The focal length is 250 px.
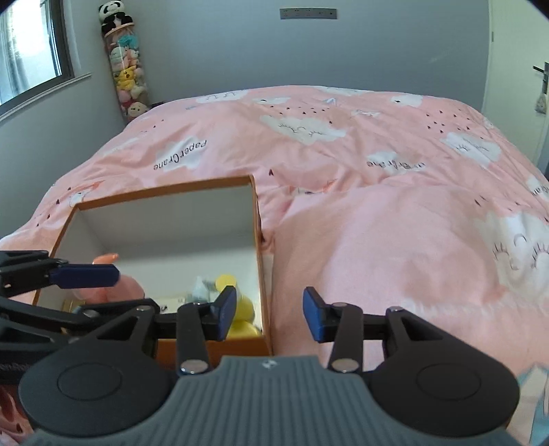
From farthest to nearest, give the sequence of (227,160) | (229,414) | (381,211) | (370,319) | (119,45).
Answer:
1. (119,45)
2. (227,160)
3. (381,211)
4. (370,319)
5. (229,414)

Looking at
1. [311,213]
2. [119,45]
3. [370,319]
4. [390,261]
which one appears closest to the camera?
[370,319]

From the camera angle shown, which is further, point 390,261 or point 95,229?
point 95,229

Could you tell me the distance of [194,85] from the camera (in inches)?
71.05

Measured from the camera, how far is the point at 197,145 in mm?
605

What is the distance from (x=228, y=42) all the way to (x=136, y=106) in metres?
0.903

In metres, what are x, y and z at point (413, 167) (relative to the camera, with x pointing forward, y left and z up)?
(0.544, -0.346, 0.154)

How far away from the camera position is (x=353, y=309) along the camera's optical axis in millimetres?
92

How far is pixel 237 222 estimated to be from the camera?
403 millimetres

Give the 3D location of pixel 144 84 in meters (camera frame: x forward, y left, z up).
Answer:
(1.727, 1.048, 1.221)

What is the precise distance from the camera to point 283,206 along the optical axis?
16.69 inches

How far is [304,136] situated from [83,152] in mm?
1633

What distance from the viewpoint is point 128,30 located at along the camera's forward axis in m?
1.336

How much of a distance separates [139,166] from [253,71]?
1.527m

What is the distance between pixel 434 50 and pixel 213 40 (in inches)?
69.87

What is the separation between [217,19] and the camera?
4.692 feet

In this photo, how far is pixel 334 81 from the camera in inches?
67.94

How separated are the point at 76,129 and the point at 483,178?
2136mm

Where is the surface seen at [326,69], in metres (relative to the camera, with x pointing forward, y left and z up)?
(1.667, -0.432, 1.233)

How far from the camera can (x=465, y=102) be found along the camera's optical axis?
5.278 ft

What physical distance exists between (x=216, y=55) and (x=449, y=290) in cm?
209.9

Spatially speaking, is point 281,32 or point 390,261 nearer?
point 390,261
